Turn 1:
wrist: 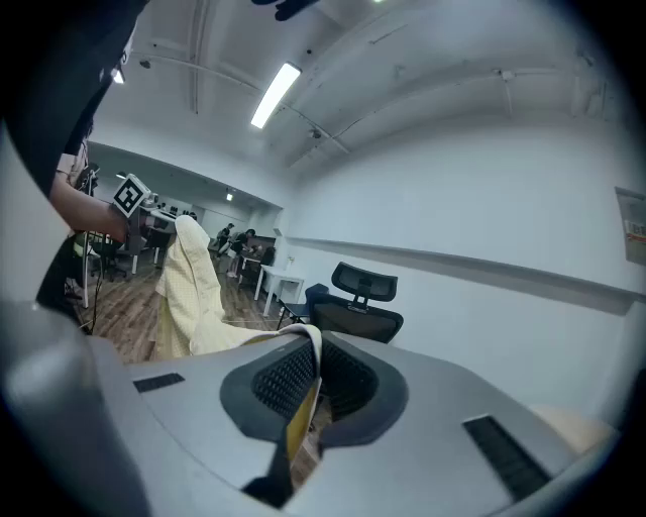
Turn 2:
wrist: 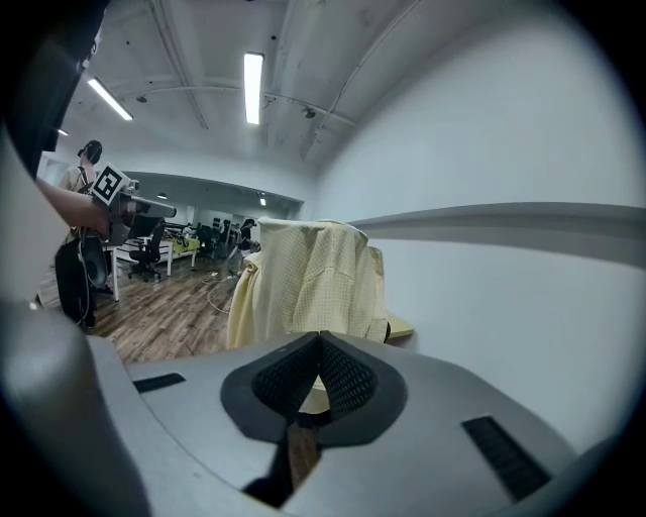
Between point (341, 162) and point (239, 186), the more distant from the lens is point (239, 186).
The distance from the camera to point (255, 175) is 2.86 meters.
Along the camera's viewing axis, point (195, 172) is 2.36 meters out.
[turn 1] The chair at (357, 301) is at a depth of 0.75 meters.
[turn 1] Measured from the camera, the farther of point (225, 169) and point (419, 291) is point (225, 169).
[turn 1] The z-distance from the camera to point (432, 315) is 1.09 meters.
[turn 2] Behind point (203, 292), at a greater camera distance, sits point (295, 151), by 0.60 meters.
